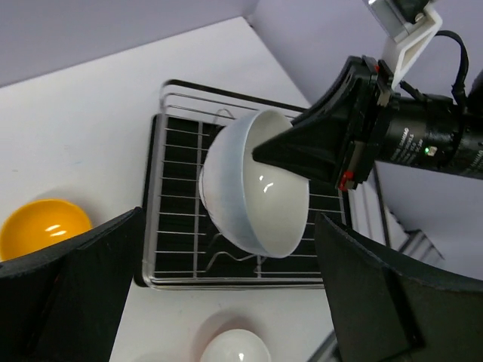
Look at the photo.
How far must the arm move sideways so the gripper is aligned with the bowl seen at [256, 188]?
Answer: Should be 0.021 metres to the right.
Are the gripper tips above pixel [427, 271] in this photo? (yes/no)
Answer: Yes.
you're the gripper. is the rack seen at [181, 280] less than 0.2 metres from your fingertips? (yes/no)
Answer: no
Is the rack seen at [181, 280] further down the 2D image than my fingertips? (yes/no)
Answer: Yes.
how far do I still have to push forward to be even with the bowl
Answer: Still 0.099 metres.
